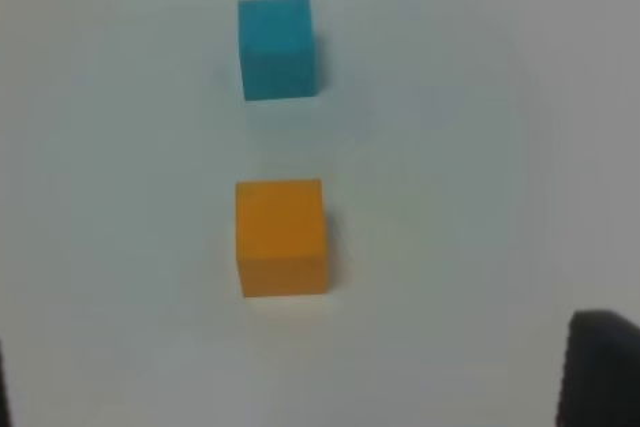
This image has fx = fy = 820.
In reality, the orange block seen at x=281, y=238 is 4 centimeters wide.
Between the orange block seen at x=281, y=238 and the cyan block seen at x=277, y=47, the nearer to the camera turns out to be the orange block.
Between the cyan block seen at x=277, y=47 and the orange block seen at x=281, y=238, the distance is 12 centimeters.
